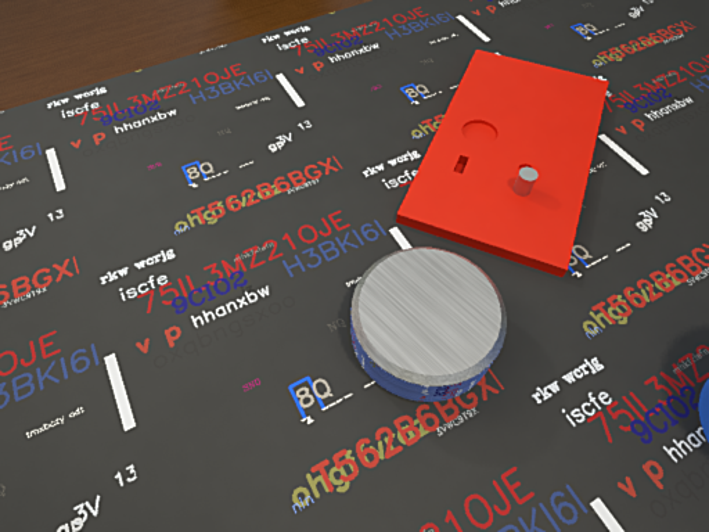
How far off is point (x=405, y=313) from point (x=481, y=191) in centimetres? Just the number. 12.8
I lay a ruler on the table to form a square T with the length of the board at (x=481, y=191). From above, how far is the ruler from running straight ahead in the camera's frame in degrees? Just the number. 67
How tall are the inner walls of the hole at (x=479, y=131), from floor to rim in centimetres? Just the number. 0.3
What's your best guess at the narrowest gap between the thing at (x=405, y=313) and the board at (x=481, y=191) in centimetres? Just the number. 3.1
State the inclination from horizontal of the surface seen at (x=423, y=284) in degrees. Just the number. 0
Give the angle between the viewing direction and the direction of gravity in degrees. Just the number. 33
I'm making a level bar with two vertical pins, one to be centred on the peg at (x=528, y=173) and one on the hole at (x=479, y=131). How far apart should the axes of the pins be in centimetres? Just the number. 6.3
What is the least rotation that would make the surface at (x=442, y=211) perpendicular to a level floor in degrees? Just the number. 90
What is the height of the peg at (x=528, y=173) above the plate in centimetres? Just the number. 1.6
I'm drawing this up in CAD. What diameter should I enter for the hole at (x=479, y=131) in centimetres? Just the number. 2.8
